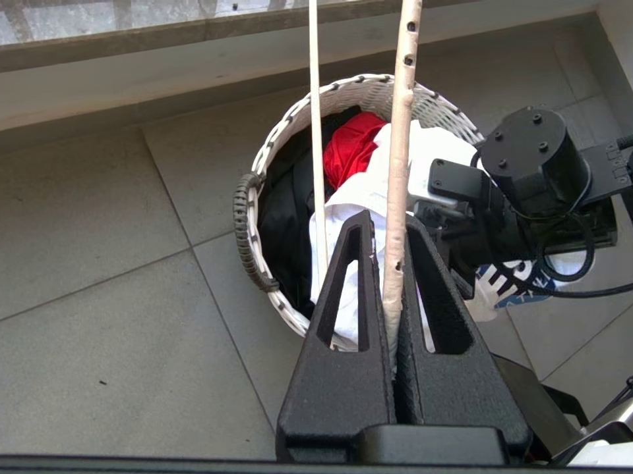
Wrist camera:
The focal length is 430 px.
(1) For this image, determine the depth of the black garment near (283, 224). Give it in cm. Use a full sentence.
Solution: The black garment near (283, 224) is at a depth of 51.7 cm.
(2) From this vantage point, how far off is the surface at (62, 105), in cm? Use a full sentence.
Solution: From the lens, the surface at (62, 105) is about 63.4 cm away.
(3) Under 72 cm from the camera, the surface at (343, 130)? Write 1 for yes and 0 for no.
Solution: 1
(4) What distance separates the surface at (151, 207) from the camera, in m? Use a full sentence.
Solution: Seen from the camera, the surface at (151, 207) lies at a depth of 0.753 m.
